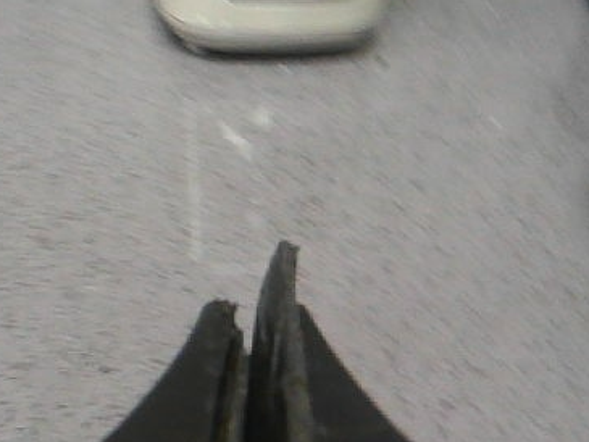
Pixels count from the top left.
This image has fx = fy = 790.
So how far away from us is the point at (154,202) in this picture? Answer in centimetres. Roughly 39.4 cm from the viewpoint.
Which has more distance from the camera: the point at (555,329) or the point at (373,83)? My answer is the point at (373,83).
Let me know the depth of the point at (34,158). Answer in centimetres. Estimated at 41.3 cm.
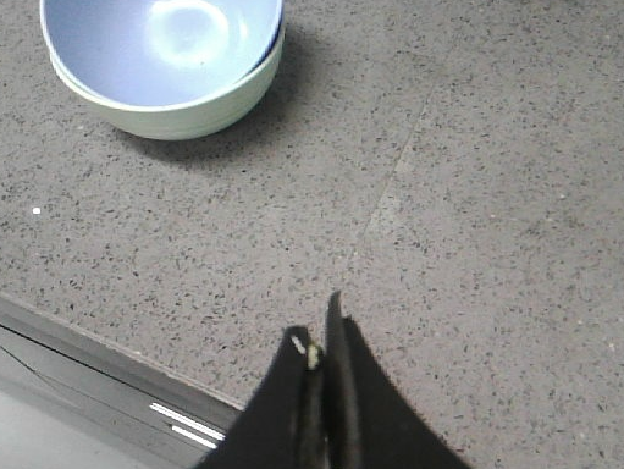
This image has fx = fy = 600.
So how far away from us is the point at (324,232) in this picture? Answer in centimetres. Roughly 32.9 cm from the viewpoint.
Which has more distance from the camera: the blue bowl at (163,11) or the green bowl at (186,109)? My answer is the blue bowl.
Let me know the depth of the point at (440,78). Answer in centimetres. Estimated at 38.5 cm.
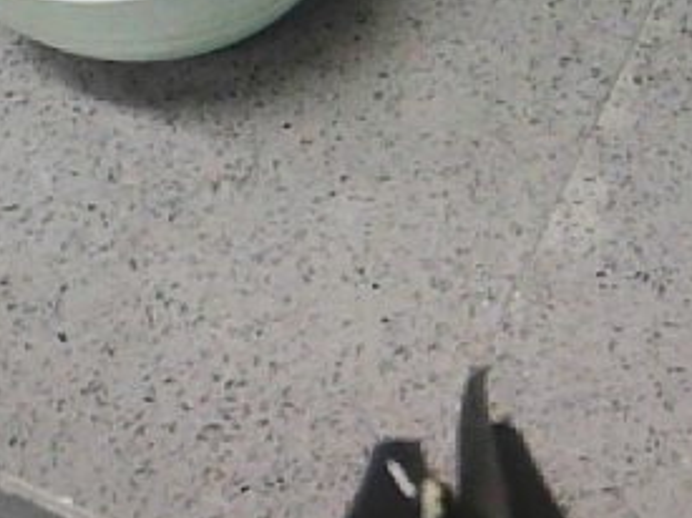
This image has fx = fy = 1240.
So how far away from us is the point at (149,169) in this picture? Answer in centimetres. Roughly 34.9 cm from the viewpoint.
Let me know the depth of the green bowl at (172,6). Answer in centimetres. Estimated at 31.4 cm.
